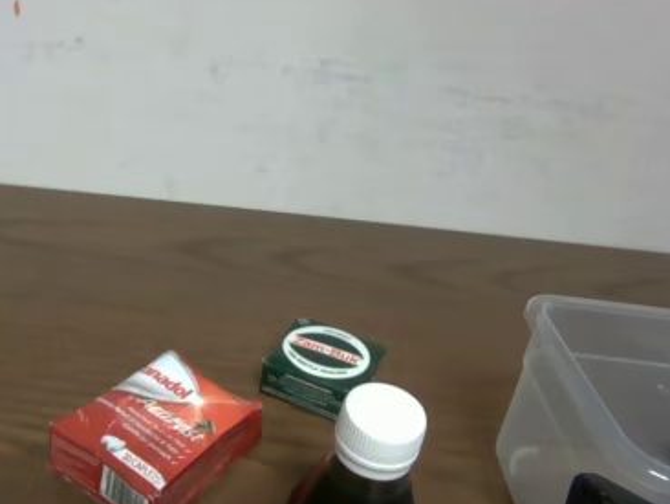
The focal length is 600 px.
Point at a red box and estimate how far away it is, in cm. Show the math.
Position in the image: (145, 446)
Opposite edges: (90, 494), (207, 381)
Apparent size = √((207 - 90)² + (494 - 381)²) = 163 px
Physical size ≈ 8.1 cm
Distance = focal length × physical size / apparent size = 600 × 8.1 / 163 = 29.8 cm
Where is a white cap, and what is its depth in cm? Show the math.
Position in the image: (381, 422)
Opposite edges: (366, 477), (393, 386)
Apparent size = √((393 - 366)² + (477 - 386)²) = 95 px
Physical size ≈ 3.4 cm
Distance = focal length × physical size / apparent size = 600 × 3.4 / 95 = 21.5 cm
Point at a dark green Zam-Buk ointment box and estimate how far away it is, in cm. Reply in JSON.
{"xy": [324, 360], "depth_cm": 37.2}
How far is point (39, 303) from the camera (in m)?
0.44
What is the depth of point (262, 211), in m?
0.62
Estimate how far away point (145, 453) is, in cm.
27.7
